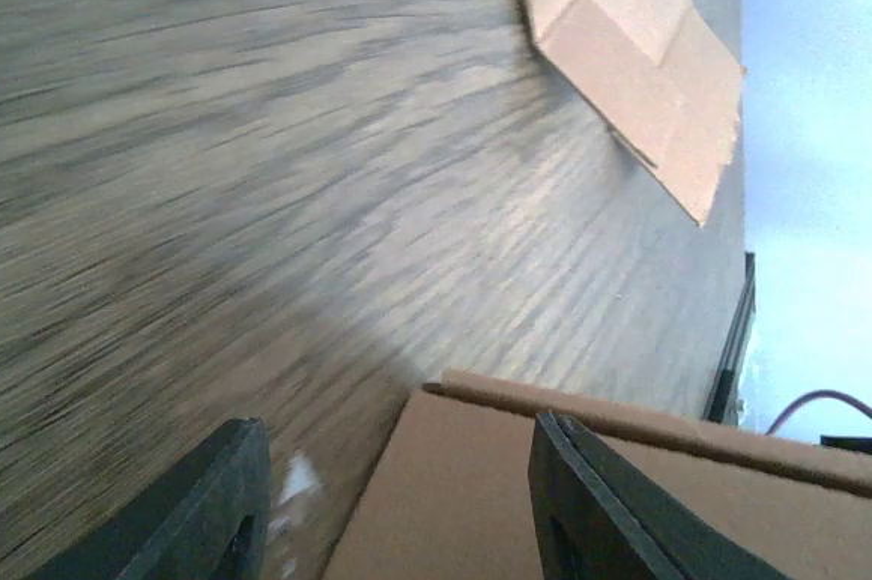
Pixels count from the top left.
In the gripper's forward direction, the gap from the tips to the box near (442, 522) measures 1 cm.
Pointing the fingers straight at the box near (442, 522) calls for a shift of 1 cm to the right and 3 cm down.
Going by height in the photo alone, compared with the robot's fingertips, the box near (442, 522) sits lower.
